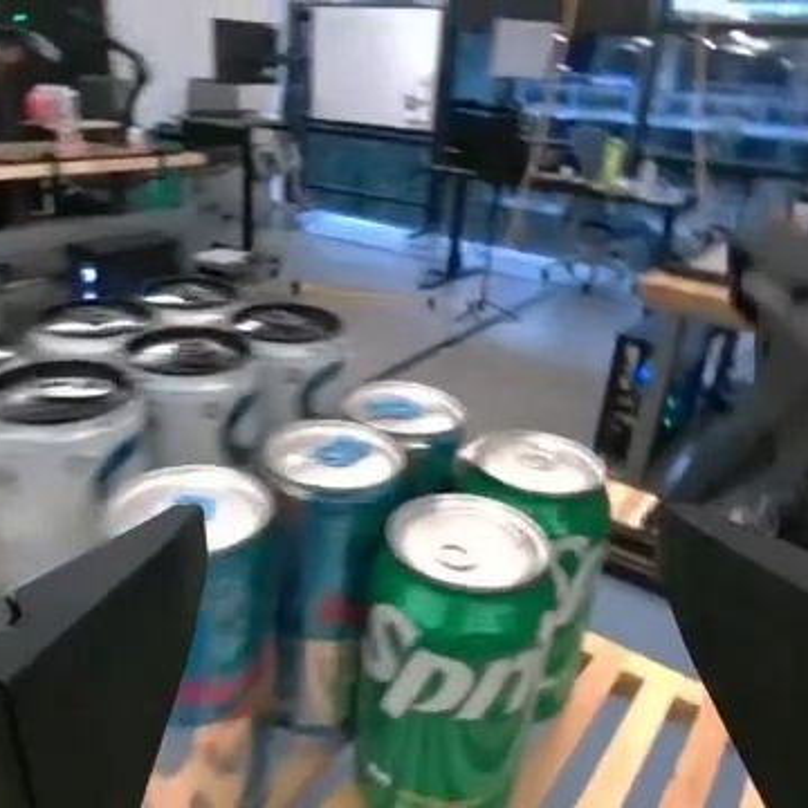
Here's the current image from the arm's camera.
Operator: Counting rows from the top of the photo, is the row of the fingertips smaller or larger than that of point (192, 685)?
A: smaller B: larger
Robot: A
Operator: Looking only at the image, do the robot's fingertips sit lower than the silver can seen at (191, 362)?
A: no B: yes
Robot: B
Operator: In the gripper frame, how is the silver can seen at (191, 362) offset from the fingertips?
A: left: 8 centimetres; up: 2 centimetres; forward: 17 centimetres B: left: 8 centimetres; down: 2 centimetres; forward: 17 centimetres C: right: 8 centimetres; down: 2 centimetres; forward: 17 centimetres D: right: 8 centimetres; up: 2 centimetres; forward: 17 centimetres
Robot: B
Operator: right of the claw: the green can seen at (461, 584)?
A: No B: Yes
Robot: B
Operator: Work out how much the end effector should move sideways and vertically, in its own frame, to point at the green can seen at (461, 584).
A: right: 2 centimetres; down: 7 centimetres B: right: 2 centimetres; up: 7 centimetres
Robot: A
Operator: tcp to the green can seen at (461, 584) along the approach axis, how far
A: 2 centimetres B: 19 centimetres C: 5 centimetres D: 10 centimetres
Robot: D
